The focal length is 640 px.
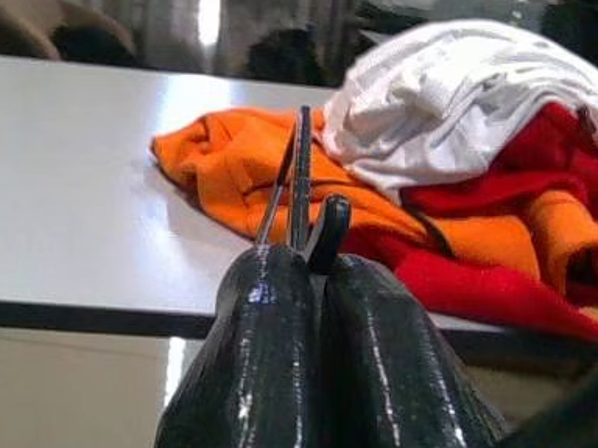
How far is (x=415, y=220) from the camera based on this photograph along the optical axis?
1.236 feet

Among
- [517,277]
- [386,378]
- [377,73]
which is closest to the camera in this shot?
[386,378]

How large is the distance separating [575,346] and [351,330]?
0.963 ft

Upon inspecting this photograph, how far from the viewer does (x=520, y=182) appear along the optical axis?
1.218ft

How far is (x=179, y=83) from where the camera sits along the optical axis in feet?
2.868

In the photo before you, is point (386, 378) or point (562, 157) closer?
point (386, 378)

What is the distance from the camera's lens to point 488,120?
1.241 ft

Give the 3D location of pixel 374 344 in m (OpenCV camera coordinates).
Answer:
(0.008, 0.013, 0.071)

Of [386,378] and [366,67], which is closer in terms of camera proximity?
[386,378]

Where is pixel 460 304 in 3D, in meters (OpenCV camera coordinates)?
(0.083, 0.041, 0.334)

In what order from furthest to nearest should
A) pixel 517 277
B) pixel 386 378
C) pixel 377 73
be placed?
pixel 377 73 > pixel 517 277 > pixel 386 378

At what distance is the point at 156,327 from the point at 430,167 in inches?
7.15

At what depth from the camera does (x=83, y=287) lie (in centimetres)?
32.0

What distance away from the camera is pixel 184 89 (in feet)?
2.726

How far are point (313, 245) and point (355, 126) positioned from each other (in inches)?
12.79

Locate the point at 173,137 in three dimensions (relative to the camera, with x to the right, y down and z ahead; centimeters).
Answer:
(-9.8, -6.8, 49.2)

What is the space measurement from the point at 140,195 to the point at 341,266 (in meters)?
0.380

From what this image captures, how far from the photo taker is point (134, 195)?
0.448 metres

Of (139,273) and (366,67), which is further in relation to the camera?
(366,67)

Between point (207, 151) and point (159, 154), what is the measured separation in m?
0.062

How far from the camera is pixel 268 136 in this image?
445mm

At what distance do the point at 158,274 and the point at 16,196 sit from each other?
141mm

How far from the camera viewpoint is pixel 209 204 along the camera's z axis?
1.410ft
